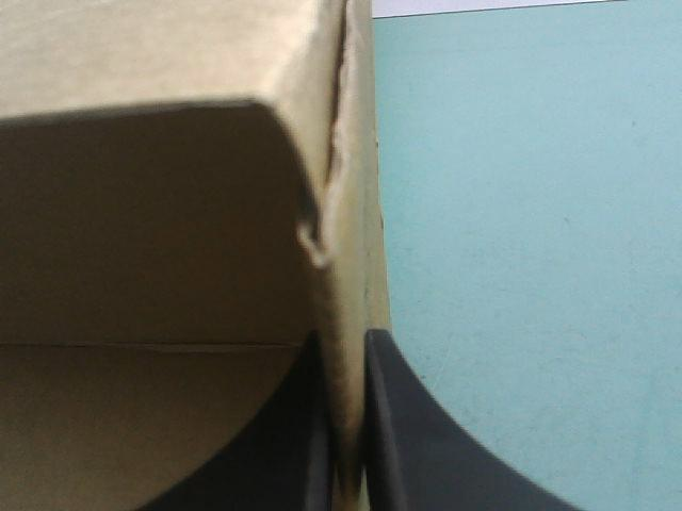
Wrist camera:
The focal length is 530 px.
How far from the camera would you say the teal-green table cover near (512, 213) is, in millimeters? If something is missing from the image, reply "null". 287
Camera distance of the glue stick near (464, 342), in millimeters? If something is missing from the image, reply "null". null
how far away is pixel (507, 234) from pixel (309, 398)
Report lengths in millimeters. 214
